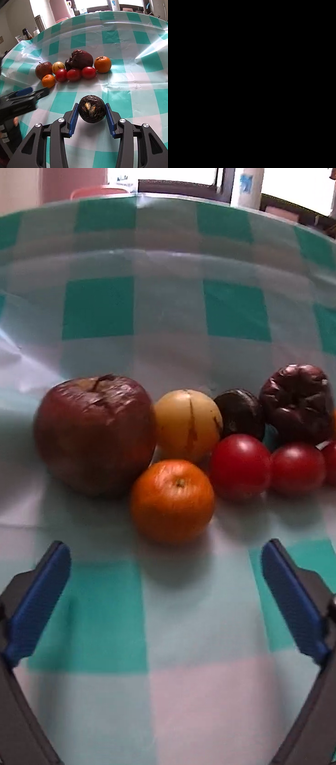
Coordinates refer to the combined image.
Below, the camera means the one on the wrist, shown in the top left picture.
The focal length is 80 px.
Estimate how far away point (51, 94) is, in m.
0.19
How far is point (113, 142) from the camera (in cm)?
9.5
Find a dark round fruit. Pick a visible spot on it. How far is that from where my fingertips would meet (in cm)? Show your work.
Where the fingertips would meet: at (92, 107), depth ≈ 12.9 cm
Dark round fruit: at (92, 109), depth ≈ 10.3 cm
Forward = object depth - fingertip depth = 10.3 - 12.9 = -2.6 cm
Right of the fingertips ≈ -0.1 cm
Down from the fingertips ≈ -0.5 cm
Total distance = sqrt(forward^2 + right^2 + down^2) = sqrt((-2.6)^2 + (-0.1)^2 + (-0.5)^2) = 2.6 cm
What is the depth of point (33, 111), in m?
0.16
